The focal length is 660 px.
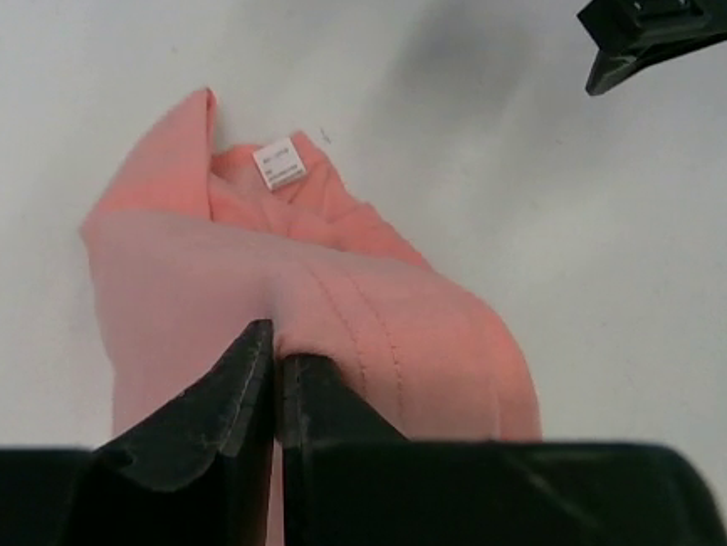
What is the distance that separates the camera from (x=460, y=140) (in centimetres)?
44.8

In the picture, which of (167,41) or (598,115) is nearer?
(167,41)

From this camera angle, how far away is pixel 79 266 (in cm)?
38.2

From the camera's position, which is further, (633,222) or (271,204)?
(633,222)

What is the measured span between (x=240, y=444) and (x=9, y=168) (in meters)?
0.382

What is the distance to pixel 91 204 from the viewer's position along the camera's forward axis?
393mm

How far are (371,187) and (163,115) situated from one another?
0.468 ft

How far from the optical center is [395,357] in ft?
0.407

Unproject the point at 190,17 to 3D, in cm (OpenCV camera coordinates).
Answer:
(-11.9, -17.5, 43.8)

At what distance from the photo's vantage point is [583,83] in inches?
18.76

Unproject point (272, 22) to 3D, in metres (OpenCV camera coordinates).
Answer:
(-0.063, -0.174, 0.448)

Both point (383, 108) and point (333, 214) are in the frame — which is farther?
point (383, 108)

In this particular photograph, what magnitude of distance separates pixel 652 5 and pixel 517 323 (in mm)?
216

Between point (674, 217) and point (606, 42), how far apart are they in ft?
0.819

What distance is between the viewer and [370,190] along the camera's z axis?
42.7cm

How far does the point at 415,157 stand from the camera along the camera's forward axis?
17.28 inches

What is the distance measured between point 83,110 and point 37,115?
0.094 feet

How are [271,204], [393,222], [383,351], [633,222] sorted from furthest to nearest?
[633,222]
[393,222]
[271,204]
[383,351]

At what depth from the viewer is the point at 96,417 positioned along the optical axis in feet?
1.188

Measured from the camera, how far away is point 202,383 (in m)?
0.103

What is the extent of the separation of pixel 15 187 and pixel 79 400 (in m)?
0.139

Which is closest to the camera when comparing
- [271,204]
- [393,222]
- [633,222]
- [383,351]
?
[383,351]

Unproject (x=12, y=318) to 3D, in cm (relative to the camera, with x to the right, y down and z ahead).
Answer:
(-20.6, 2.7, 36.8)
